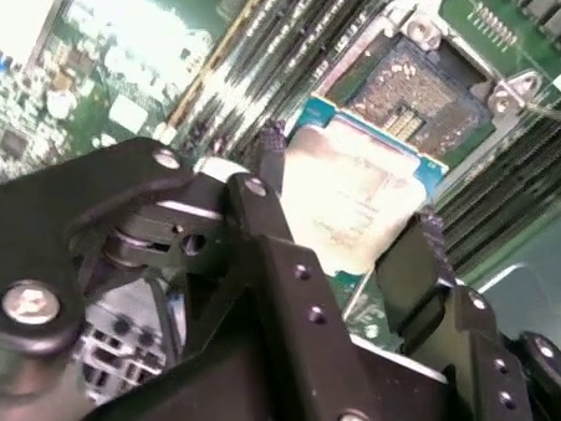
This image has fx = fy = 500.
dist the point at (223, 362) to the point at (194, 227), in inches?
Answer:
The distance is about 1.5 in.
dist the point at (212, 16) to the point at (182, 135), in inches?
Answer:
The distance is about 1.9 in.
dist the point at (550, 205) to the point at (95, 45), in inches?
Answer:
The distance is about 8.3 in.
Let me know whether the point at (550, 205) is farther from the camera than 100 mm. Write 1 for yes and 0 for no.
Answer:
1
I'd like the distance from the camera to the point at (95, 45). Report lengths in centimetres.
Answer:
Approximately 20.3 cm.
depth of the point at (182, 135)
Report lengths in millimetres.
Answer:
The camera is 211 mm from the point at (182, 135).
